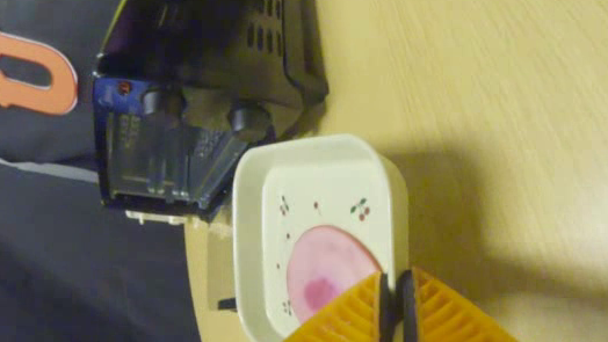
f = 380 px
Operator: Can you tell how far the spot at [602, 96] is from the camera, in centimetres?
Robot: 11.5
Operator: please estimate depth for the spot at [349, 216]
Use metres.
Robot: 0.185
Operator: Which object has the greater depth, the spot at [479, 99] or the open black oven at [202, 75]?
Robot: open black oven at [202, 75]
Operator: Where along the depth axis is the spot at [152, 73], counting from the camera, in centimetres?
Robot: 23.7
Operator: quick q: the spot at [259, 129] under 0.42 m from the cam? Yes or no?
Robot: yes
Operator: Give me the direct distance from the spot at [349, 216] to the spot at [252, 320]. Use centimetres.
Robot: 11.6
